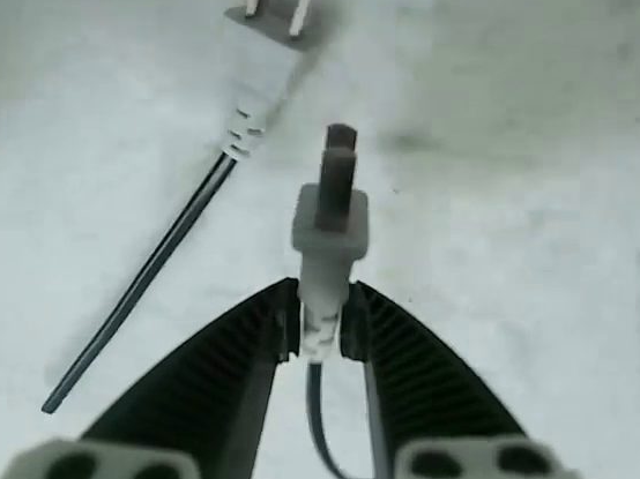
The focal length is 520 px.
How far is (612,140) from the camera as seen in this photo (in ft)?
0.499

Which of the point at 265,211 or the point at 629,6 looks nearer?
the point at 629,6

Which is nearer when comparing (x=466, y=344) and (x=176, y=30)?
(x=176, y=30)

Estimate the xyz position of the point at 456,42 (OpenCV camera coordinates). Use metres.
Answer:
(0.036, -0.052, 0.138)

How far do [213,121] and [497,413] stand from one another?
107mm

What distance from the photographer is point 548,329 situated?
0.190m

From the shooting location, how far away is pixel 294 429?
0.216 metres

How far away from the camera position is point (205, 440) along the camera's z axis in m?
0.084

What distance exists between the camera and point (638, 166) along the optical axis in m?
0.156

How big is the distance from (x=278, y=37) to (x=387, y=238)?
7.1 centimetres

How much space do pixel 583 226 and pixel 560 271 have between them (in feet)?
0.058

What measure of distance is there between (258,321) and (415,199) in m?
0.071

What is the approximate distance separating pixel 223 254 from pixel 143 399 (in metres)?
0.085

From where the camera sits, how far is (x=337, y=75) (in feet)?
0.471

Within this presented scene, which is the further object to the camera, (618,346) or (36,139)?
(618,346)

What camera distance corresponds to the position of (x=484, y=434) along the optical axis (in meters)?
0.086

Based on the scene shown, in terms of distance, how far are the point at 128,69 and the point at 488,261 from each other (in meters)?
0.125

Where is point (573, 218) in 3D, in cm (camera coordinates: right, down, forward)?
(7.9, -0.7, 16.6)

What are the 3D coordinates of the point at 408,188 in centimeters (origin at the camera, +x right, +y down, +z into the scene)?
(2.7, -1.6, 16.0)

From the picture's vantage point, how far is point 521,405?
8.28 inches

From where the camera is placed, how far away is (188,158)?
15.6 centimetres
